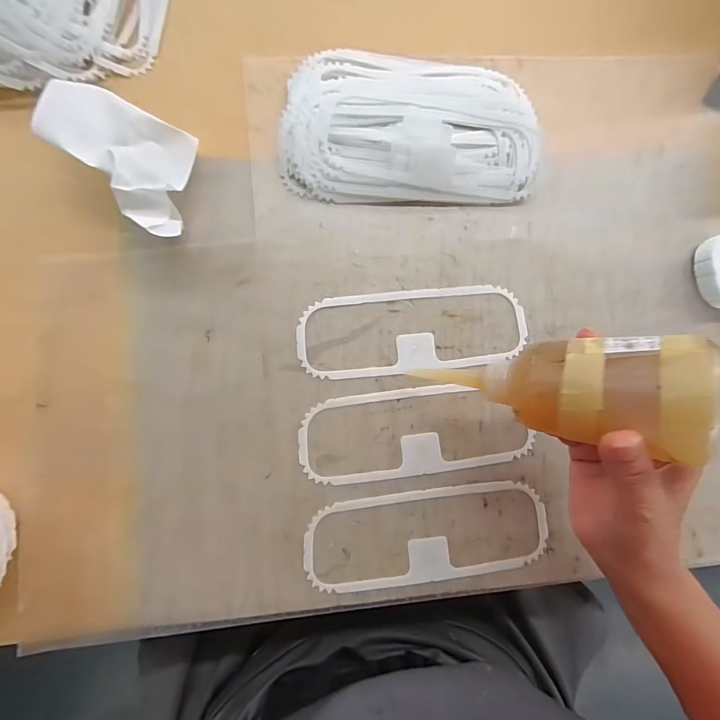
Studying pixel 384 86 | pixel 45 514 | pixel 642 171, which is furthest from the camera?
pixel 642 171

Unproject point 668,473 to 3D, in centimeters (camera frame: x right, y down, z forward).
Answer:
(17.7, 6.5, 22.1)

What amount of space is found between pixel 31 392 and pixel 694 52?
655mm

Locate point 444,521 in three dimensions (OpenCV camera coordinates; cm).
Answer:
(6.8, 13.0, 30.8)

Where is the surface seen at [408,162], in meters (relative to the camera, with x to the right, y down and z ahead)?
(0.039, -0.161, 0.317)

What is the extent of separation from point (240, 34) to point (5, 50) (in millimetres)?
179

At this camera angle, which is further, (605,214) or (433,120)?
(605,214)

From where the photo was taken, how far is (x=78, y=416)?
29.3 centimetres

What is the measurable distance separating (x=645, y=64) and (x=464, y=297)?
0.29m

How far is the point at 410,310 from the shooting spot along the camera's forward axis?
0.33 meters

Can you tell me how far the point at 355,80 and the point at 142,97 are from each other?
18.2 cm

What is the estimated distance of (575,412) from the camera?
0.689ft

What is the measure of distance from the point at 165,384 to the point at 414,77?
1.072 ft

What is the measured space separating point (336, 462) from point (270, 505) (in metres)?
0.06

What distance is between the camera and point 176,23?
1.113ft

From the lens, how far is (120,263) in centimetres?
31.9

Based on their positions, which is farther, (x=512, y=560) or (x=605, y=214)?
(x=605, y=214)

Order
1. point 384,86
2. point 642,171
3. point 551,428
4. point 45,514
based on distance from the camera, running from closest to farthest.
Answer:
point 551,428 → point 45,514 → point 384,86 → point 642,171

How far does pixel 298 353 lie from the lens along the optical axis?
0.32 m

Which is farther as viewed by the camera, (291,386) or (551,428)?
(291,386)

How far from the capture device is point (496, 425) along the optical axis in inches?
12.58

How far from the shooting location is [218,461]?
0.30 m

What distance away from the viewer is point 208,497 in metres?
0.30
